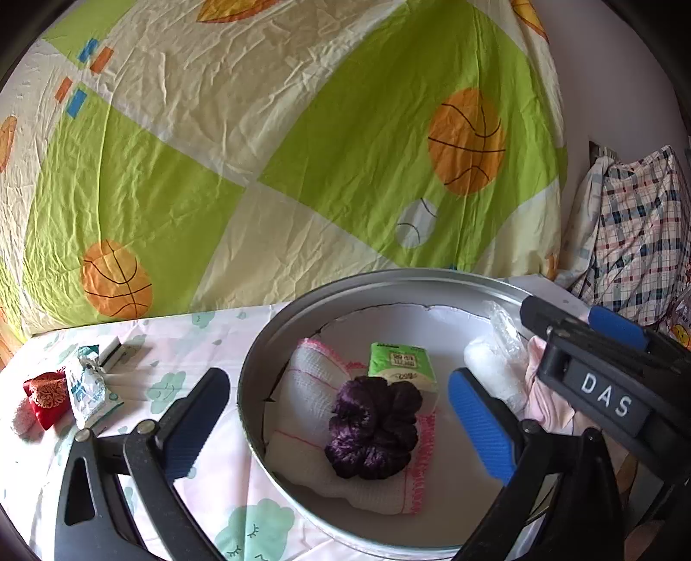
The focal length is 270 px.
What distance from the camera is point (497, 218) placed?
0.346 meters

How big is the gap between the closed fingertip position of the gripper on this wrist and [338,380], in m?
0.055

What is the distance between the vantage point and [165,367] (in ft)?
0.843

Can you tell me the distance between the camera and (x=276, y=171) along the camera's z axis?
0.282 metres

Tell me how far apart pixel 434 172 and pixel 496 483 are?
346 millimetres

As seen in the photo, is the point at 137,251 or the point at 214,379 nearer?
the point at 214,379

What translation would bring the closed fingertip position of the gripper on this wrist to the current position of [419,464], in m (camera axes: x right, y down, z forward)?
(0.050, 0.068, 0.001)

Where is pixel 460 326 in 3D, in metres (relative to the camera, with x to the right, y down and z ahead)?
(0.138, 0.036, 0.274)

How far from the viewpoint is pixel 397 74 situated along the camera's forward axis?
243 millimetres

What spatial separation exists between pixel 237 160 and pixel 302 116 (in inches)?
3.52

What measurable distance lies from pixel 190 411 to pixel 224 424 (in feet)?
0.472

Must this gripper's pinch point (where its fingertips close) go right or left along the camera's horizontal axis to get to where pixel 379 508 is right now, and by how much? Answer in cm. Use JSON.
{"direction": "right", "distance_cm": 2.3}

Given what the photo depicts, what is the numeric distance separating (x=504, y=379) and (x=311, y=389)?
144 millimetres

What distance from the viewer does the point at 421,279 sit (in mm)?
288

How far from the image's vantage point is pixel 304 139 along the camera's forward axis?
0.268m

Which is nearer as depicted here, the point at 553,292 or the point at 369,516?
the point at 369,516

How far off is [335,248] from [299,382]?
22.4 cm

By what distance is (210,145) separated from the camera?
0.242 m

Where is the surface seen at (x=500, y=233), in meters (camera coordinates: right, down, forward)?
(0.261, -0.099, 0.358)

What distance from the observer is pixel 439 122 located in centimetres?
27.8

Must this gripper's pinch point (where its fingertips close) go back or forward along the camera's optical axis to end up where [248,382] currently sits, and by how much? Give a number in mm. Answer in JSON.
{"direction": "forward", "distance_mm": 29}

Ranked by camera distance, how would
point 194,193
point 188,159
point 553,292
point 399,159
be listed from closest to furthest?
point 188,159, point 194,193, point 399,159, point 553,292

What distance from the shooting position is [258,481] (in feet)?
0.477

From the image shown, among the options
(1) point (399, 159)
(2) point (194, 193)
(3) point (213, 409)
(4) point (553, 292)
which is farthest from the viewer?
(4) point (553, 292)

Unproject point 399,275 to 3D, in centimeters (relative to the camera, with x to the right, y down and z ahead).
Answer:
(6.9, -2.1, 28.9)

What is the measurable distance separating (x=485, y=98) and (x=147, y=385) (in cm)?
57.4

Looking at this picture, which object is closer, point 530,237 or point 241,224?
point 241,224
